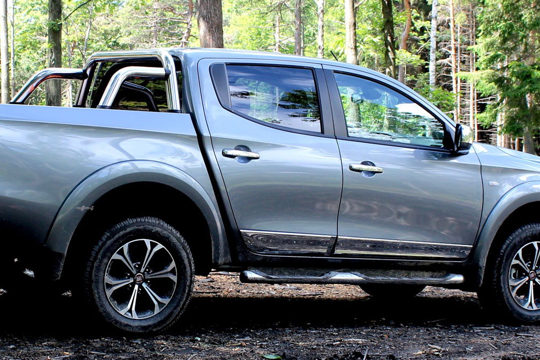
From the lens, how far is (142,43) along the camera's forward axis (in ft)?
182

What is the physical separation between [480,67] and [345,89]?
24.7 meters

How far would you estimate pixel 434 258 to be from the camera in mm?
6036

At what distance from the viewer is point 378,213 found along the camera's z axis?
5.77m

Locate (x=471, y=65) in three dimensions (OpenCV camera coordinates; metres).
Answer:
(13.17, -7.55, 51.49)

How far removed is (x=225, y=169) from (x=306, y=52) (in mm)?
48459

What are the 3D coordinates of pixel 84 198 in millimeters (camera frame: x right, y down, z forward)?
(-1166, 115, 4754)

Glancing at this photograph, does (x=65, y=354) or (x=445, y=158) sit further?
(x=445, y=158)

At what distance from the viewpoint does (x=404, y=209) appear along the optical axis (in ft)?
19.2

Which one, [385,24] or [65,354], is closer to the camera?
[65,354]

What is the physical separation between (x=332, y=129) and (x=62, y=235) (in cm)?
214

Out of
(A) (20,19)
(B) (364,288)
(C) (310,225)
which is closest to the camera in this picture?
(C) (310,225)

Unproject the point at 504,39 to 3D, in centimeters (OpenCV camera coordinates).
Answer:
(836, -503, 2811)

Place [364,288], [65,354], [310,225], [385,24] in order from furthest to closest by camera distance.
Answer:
1. [385,24]
2. [364,288]
3. [310,225]
4. [65,354]

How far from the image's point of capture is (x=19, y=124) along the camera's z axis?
462 cm

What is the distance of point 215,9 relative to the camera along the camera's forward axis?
1310cm

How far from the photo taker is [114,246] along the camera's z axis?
193 inches

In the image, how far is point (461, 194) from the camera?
6090mm

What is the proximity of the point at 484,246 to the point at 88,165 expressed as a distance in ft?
10.6

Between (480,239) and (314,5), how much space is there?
43.6 metres

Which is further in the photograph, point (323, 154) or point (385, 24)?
point (385, 24)

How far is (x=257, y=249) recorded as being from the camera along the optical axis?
17.7ft

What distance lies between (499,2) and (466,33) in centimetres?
2514
